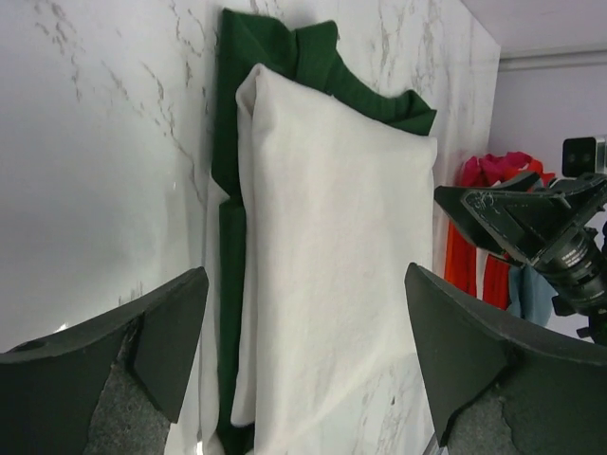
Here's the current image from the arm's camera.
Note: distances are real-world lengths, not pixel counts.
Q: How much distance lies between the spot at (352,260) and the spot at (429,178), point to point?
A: 5.6 in
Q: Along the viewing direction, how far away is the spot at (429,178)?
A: 13.0 in
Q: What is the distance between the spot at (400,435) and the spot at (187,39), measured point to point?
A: 22.1 in
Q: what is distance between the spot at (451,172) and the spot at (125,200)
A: 17.9 in
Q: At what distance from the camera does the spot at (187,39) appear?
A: 6.0 in
